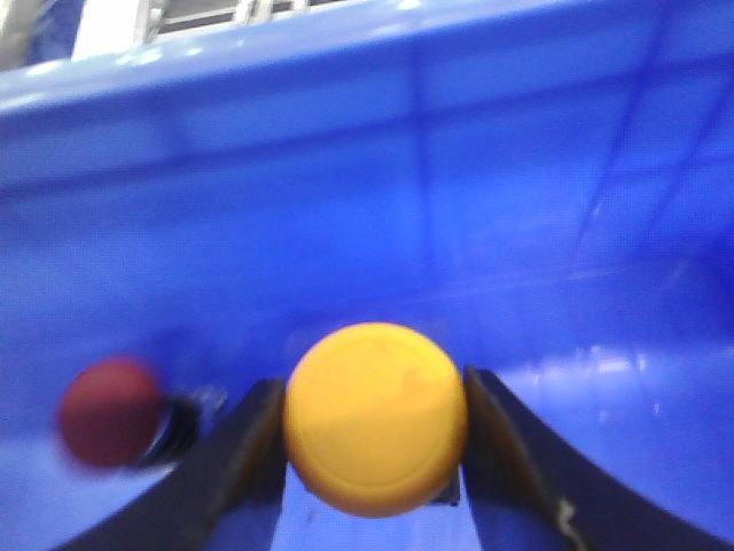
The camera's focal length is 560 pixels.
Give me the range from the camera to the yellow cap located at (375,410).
4.2 inches
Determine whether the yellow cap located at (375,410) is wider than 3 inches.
No
